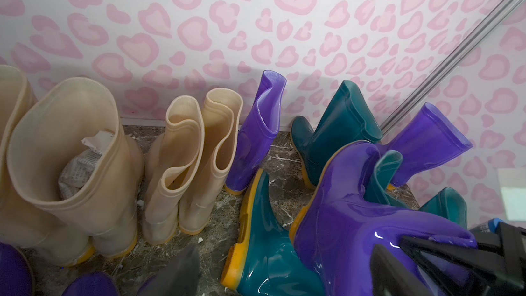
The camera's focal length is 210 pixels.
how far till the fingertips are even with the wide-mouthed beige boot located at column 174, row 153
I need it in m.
0.221 metres
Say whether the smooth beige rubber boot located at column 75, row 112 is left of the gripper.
yes
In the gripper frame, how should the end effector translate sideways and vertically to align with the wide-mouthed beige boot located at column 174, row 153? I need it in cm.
left by 16.8 centimetres; down by 8.7 centimetres
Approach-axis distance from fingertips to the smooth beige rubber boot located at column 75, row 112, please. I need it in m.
0.195 metres
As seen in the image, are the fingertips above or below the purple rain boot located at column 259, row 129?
below
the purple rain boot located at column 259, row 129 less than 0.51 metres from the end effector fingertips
yes
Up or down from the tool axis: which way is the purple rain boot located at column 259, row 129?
down
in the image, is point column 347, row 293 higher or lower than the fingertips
lower
